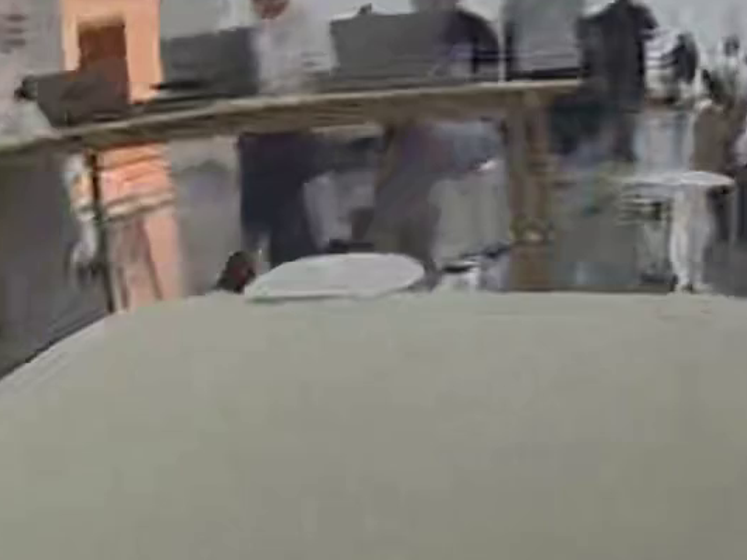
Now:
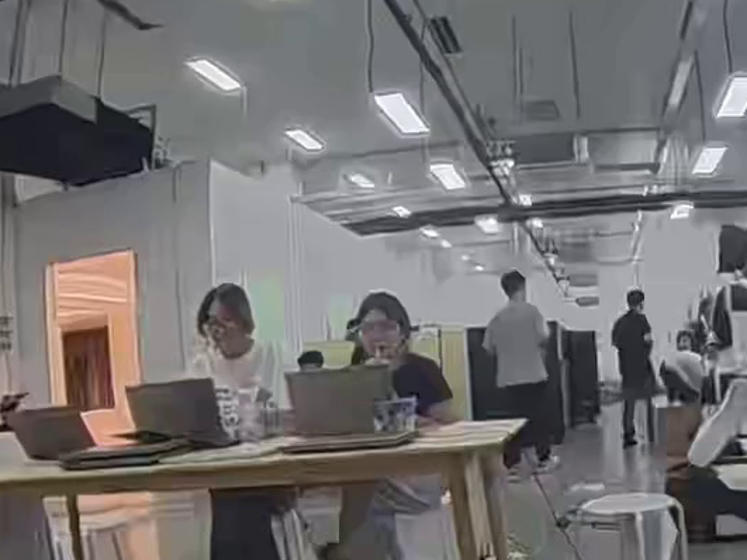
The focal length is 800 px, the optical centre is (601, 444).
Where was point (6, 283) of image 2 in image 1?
out of view
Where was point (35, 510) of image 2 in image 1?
[56, 181]
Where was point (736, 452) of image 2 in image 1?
out of view
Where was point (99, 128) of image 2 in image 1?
out of view
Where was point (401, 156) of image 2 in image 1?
out of view
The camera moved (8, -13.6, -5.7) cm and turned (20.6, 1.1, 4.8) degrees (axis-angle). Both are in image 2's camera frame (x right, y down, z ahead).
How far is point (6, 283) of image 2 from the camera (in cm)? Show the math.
In image 1: out of view, so can't triangulate
Depth: about 619.1 cm
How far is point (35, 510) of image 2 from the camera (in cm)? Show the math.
In image 1: (56, 181)
Lens distortion: too large to triangulate
Depth: about 234.0 cm
